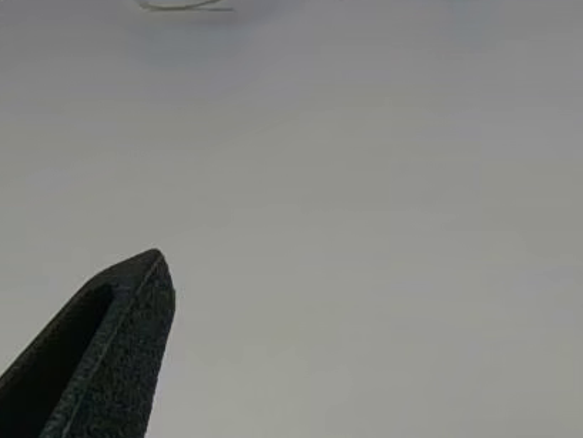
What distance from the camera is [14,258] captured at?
1.212ft

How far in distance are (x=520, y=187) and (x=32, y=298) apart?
0.187m

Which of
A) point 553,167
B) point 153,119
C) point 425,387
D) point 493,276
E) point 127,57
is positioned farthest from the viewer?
point 127,57

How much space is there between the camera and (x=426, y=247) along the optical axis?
0.338m

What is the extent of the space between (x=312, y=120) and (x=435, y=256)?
0.114m

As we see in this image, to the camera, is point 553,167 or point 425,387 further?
point 553,167

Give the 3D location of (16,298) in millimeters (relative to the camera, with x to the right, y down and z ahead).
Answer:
(-95, 29, 350)

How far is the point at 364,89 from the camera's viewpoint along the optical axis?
444 mm

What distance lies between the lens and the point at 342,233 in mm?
353

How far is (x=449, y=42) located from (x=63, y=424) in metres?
0.410

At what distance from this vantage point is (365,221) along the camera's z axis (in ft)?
1.172

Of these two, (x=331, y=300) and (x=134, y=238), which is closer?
(x=331, y=300)

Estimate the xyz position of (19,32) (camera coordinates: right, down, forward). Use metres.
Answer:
(-0.141, -0.098, 0.541)

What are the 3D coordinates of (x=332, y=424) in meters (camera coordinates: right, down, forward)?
(0.013, 0.062, 0.276)

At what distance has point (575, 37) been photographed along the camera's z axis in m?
0.460

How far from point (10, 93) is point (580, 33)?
0.283 metres

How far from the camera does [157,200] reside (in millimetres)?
388

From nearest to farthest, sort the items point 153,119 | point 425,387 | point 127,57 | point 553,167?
point 425,387, point 553,167, point 153,119, point 127,57

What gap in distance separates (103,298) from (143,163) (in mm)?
308

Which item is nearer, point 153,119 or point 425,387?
point 425,387

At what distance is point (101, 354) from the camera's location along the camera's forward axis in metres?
0.101

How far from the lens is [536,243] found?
33.0 centimetres
